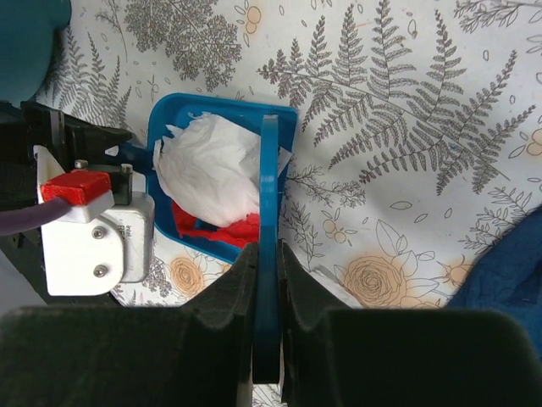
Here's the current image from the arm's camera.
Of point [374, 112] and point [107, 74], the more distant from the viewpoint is point [107, 74].
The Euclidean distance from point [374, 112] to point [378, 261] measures 95 mm.
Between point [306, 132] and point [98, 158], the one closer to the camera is point [98, 158].
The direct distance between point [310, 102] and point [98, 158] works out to 133 mm.
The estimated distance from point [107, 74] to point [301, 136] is 197 mm.
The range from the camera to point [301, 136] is 223 mm.
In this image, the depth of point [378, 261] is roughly 218 mm.
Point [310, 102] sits 215 mm from the camera.
